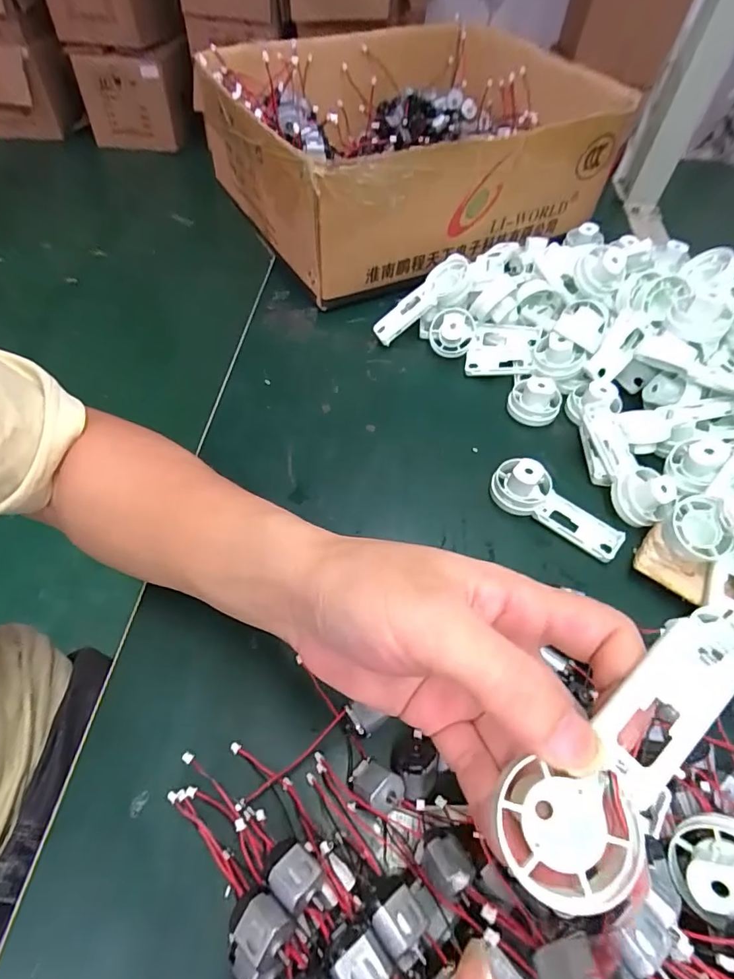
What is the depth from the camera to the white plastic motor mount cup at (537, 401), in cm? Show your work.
Edge pixels: (506, 400), (562, 400)
Real size parallel to the image plane ≈ 4.5 cm
Size in pixels = 562 − 506 = 56 px
Focal length ≈ 490 px
Distance from the camera = focal length × real size / size in pixels = 490 × 4.5 / 56 = 39.4 cm
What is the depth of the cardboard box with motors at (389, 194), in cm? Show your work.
Edge pixels: (207, 149), (641, 103)
Real size parallel to the image plane ≈ 47.8 cm
Size in pixels = √((641 − 207)² + (149 − 103)²) = 436 px
Distance from the camera = focal length × real size / size in pixels = 490 × 47.8 / 436 = 53.7 cm
